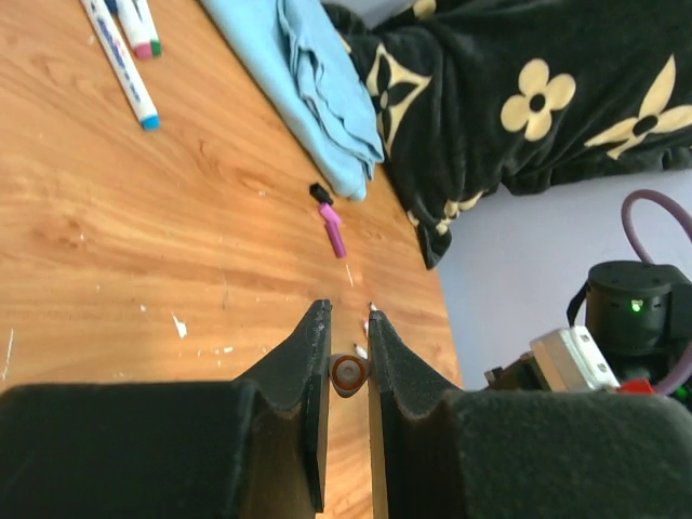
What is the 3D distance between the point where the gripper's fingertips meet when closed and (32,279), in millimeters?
161

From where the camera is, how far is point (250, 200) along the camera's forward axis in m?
0.367

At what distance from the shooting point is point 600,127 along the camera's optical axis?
0.632m

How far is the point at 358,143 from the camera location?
0.536 metres

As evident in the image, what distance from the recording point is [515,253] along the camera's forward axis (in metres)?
0.824

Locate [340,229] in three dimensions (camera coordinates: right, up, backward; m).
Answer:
(-0.015, 0.040, -0.508)

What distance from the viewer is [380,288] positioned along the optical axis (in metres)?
0.565

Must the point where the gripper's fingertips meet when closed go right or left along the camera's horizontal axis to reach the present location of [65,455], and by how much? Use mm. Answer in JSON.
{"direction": "left", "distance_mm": 21}

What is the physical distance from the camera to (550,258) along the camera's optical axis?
0.795 metres

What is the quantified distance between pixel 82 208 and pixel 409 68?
1.732 feet

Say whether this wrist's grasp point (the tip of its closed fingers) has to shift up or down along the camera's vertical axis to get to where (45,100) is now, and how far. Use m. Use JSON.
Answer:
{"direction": "up", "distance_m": 0.108}

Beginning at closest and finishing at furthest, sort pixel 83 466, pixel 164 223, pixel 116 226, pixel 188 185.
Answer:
pixel 83 466 → pixel 116 226 → pixel 164 223 → pixel 188 185

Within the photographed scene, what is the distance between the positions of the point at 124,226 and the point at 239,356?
11.8cm

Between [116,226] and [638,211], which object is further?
[638,211]

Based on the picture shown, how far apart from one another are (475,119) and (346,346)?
15.68 inches

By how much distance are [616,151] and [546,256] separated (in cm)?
21.5

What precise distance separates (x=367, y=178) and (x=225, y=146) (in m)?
0.251

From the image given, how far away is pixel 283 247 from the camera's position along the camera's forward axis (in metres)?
0.394

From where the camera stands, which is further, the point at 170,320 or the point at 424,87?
the point at 424,87

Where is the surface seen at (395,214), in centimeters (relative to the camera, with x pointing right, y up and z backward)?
(7.1, 8.1, -70.6)

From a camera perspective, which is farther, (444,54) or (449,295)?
(449,295)

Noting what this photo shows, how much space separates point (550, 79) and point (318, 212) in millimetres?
401

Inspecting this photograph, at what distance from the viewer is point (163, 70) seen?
1.038 feet

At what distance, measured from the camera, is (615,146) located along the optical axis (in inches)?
26.53

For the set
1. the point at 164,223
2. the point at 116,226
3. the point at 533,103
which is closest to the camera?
the point at 116,226

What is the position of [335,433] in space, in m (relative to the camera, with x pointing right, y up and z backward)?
(-0.015, -0.154, -0.383)

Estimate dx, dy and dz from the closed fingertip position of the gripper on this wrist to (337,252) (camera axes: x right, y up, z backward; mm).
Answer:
(-16, 31, -327)
